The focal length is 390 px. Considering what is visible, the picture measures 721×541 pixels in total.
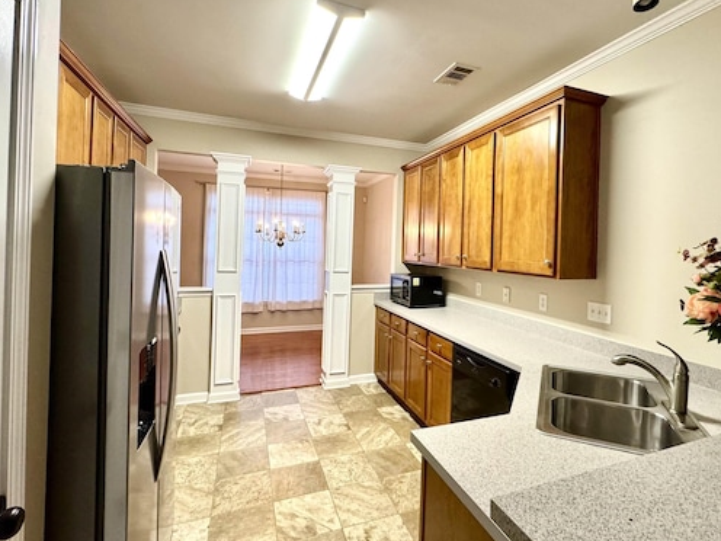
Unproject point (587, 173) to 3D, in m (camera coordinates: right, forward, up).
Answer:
(1.31, 2.09, 0.56)

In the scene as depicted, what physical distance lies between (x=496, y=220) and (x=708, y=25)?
4.68ft

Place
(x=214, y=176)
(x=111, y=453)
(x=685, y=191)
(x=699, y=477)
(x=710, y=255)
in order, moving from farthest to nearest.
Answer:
(x=214, y=176) > (x=685, y=191) > (x=710, y=255) > (x=111, y=453) > (x=699, y=477)

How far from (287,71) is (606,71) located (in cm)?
196

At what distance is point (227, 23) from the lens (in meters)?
2.05

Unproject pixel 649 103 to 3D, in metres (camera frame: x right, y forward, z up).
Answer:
(1.50, 1.84, 0.86)

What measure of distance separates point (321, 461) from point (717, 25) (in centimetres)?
321

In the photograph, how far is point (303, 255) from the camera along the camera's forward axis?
21.9 feet

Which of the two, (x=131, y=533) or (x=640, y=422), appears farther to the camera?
(x=640, y=422)

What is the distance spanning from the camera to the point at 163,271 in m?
1.38

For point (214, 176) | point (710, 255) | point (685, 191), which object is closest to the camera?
point (710, 255)

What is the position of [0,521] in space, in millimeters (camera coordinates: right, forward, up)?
(-690, 867, -483)

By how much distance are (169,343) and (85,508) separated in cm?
57

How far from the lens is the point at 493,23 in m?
1.87

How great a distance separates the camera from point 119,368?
1072mm

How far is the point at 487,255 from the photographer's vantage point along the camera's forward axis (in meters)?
2.67

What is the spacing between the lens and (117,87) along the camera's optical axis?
9.99 feet

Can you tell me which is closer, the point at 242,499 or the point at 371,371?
the point at 242,499

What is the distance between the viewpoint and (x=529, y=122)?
224 cm

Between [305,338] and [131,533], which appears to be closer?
[131,533]

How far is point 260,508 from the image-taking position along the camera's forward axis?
231 cm

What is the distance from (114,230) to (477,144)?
95.4 inches

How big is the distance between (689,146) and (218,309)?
3.66 m
